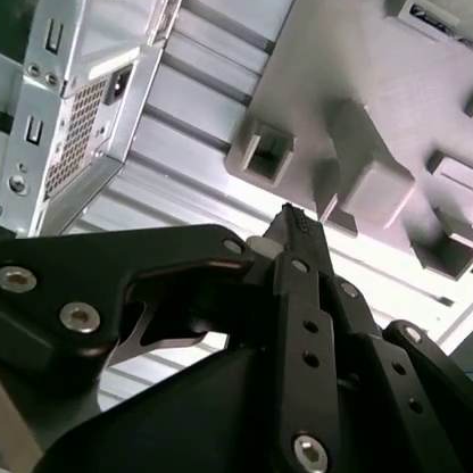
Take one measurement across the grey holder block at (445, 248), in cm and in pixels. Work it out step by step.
Physical size ~ 4.6 cm
Edge pixels: (431, 269), (464, 222)
Size in the image = sqrt((464 - 431)**2 + (269 - 222)**2) = 57 px
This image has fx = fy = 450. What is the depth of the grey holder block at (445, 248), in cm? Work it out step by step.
Depth = focal length * physical size / size in the image = 450 * 4.6 / 57 = 36.3 cm
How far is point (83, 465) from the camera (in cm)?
5.7
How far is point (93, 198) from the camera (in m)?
0.300
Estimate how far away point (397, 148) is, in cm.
33.7
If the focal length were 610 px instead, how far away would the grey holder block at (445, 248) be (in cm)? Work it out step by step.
Depth = focal length * physical size / size in the image = 610 * 4.6 / 57 = 49.2 cm
